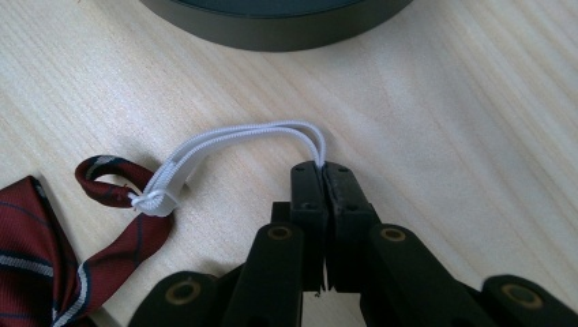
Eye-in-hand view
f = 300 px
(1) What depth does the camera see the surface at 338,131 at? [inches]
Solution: ~4.3 in
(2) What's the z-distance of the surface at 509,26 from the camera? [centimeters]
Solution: ~10.8 cm
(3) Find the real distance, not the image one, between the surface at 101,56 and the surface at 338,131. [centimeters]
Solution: ~9.2 cm
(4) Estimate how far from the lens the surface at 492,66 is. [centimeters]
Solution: ~10.9 cm
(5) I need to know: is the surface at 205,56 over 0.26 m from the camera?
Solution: no
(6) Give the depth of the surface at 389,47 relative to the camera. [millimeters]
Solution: ~109 mm
